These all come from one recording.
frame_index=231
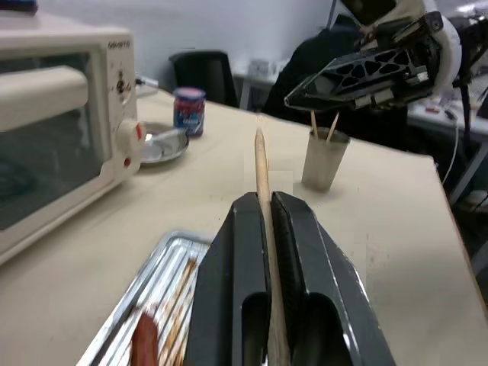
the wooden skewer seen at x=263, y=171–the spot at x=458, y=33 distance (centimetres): 18.6
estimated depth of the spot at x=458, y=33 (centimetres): 19.9
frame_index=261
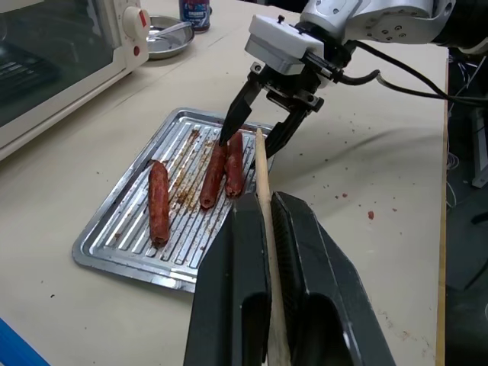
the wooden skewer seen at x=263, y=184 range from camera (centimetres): 11.4
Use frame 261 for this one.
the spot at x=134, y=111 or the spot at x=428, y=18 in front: spot at x=428, y=18
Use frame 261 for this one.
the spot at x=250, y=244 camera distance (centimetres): 6.8
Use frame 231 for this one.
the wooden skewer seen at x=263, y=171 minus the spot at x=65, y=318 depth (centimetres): -11.5
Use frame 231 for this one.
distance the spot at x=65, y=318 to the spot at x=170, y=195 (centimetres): 19.7
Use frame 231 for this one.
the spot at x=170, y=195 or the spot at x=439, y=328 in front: spot at x=439, y=328
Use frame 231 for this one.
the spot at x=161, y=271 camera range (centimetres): 28.2
